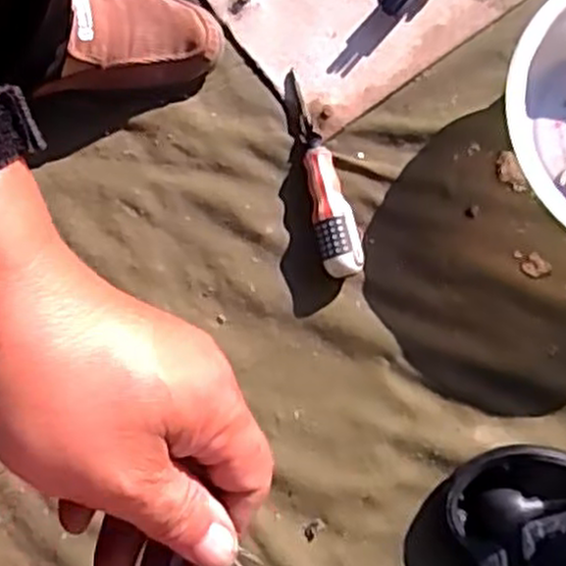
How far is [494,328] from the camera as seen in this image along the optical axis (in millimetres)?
686

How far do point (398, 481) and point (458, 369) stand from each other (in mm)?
108

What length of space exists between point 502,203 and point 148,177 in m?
0.32

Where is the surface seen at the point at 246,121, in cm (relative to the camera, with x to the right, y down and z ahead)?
(-3.4, -14.9, 68.2)

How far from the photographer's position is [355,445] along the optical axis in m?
0.67

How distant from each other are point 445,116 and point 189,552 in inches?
20.46

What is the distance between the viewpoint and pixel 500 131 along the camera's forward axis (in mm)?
690

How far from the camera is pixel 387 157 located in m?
0.69

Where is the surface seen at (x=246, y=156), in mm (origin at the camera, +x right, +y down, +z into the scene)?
(-34, -116, 679)

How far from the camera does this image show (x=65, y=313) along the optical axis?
0.22 metres

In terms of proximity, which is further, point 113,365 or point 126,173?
point 126,173

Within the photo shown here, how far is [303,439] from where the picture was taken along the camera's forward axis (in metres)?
0.67

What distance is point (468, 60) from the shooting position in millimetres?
693

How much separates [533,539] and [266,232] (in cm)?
32.8

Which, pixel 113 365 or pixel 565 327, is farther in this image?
pixel 565 327

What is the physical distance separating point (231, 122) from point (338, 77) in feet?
0.35

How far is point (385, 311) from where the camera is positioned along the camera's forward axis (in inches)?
26.86

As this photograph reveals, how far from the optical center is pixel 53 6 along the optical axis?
51.0 centimetres

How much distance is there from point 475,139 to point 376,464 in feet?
0.97

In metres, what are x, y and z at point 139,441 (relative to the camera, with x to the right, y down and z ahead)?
(-0.044, 0.048, 0.233)
